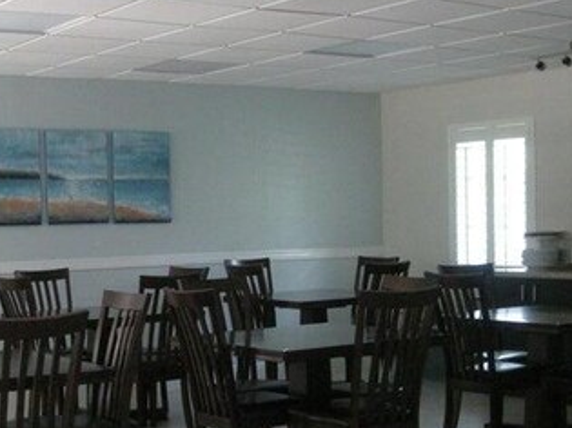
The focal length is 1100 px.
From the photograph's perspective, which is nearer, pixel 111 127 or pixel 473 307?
pixel 473 307

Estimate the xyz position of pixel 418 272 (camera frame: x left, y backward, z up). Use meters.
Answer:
(-1.18, -9.83, -0.53)

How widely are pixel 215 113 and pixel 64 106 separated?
134 centimetres

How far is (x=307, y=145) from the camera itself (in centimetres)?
968

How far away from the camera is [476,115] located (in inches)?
364

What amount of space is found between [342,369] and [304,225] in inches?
56.8

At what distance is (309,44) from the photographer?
7.18 metres

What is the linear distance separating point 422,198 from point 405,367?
17.0ft

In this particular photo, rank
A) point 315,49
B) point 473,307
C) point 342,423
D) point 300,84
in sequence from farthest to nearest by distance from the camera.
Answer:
1. point 300,84
2. point 315,49
3. point 473,307
4. point 342,423

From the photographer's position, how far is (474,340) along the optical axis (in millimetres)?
5975

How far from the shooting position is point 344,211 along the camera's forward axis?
9.92 meters

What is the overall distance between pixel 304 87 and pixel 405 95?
0.99m

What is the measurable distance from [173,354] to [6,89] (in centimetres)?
266

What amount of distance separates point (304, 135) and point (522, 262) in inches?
87.2

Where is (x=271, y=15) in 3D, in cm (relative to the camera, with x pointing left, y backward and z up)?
(8, -605, 108)

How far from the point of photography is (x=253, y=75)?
338 inches

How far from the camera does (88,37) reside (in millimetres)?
6552

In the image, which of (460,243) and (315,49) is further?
(460,243)

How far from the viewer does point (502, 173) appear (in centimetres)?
905

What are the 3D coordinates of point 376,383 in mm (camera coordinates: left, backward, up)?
(-389, -4693, -728)

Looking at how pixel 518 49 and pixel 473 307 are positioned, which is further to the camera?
pixel 518 49

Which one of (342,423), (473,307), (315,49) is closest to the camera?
(342,423)

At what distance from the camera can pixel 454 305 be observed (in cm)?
598
